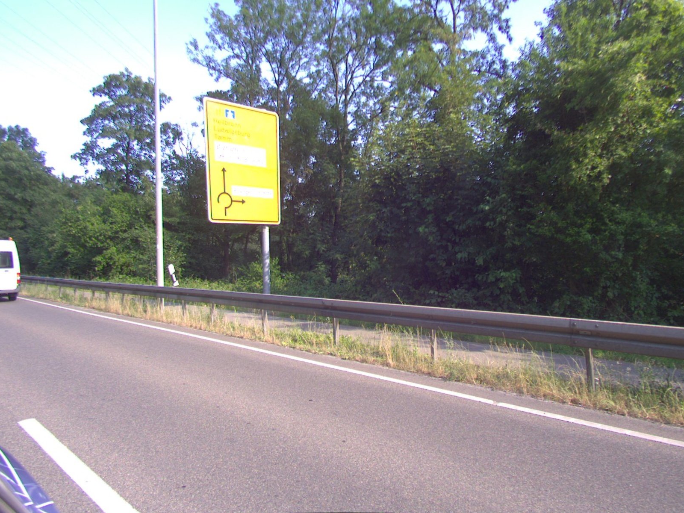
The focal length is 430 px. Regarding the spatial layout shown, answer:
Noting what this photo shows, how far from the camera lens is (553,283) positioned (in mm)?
9872

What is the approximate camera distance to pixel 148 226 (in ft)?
85.7

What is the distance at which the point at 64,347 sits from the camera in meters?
7.48

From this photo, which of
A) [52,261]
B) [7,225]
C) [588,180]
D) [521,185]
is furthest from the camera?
[7,225]

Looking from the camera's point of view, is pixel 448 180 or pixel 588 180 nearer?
pixel 588 180

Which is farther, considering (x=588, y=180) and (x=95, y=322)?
(x=95, y=322)

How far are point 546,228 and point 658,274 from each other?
205 cm

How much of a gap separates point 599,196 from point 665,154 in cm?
123

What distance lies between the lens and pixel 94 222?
27962 millimetres

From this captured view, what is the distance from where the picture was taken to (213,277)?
3590 cm

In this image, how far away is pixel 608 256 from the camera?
302 inches

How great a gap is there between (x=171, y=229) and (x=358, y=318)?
2545 centimetres

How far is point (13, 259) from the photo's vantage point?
46.9 feet

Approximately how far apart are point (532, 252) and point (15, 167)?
4977 cm

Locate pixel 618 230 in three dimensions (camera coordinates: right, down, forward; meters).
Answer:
(5.20, -0.48, 7.93)

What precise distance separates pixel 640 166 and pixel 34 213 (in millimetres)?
53470

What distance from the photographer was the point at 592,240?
299 inches

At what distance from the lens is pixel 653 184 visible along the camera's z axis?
7630mm

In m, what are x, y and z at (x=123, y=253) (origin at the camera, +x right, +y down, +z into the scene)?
(-13.24, -0.18, 26.06)

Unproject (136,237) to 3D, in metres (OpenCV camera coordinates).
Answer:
(-12.48, -1.13, 26.09)

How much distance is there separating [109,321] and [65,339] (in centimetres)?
277

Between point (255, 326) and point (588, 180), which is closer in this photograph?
point (588, 180)

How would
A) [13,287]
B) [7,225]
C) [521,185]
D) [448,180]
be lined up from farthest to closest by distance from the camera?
[7,225]
[13,287]
[448,180]
[521,185]
